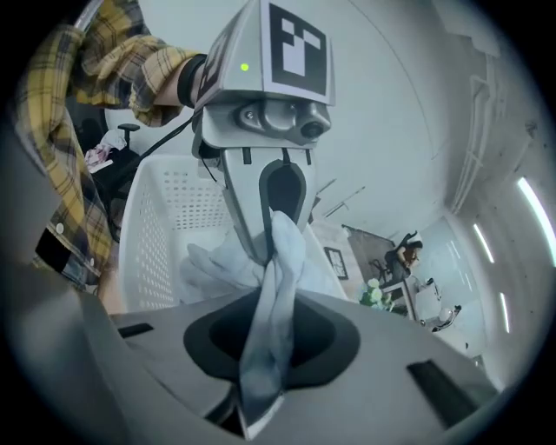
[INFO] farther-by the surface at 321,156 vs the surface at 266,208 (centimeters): 111.6
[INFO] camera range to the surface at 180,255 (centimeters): 27.0
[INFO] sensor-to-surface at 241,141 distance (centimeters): 7.5
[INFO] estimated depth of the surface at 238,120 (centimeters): 6.7
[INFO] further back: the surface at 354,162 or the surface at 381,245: surface at 381,245
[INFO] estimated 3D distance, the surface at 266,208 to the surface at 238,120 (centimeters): 6.3
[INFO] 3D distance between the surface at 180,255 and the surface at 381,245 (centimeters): 451.3
